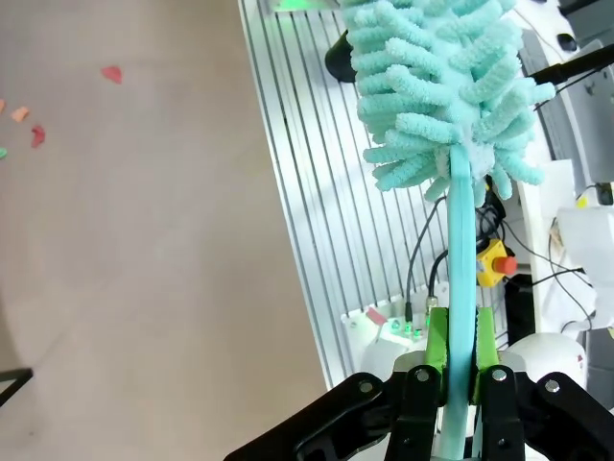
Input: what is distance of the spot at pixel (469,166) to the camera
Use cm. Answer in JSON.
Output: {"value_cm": 12.4}
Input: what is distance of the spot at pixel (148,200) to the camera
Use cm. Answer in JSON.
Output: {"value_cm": 37.4}
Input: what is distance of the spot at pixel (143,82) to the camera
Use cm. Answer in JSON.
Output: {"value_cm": 37.8}
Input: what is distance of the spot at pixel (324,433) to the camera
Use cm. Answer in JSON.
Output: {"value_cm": 8.9}
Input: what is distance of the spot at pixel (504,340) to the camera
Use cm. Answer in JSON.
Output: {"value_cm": 67.5}
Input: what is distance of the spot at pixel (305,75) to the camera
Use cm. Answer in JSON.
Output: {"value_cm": 49.6}
